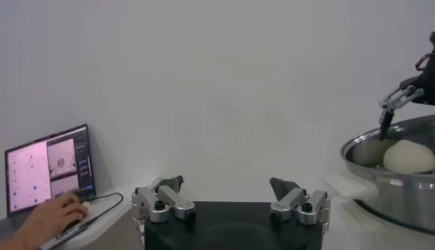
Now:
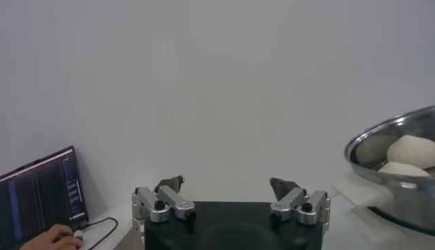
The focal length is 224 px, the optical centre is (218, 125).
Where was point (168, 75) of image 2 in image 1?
[181, 64]
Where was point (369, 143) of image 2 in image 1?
[367, 145]
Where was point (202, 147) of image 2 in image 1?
[207, 136]
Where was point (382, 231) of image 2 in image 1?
[366, 224]
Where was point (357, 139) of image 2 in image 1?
[355, 140]
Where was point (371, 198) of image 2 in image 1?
[358, 191]
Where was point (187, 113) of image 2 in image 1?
[196, 102]
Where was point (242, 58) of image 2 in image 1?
[254, 54]
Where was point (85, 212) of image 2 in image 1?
[93, 186]
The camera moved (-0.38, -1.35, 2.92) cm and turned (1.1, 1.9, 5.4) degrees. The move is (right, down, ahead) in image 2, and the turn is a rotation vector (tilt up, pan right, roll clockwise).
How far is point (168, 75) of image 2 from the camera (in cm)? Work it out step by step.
Match in image 1: (181, 64)
Lens distortion: small
Corrected for the turn = (181, 64) rotated by (-1.1, -1.9, -5.4) degrees = (168, 72)
Shift in y = 72 - 75 = -3 px, too small to triangulate
Depth by eye ≈ 69.0 cm
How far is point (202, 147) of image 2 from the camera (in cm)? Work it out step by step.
Match in image 1: (207, 136)
Lens distortion: small
Corrected for the turn = (207, 136) rotated by (-1.1, -1.9, -5.4) degrees = (201, 142)
Shift in y = 142 - 147 = -5 px, too small to triangulate
Depth by eye ≈ 70.0 cm
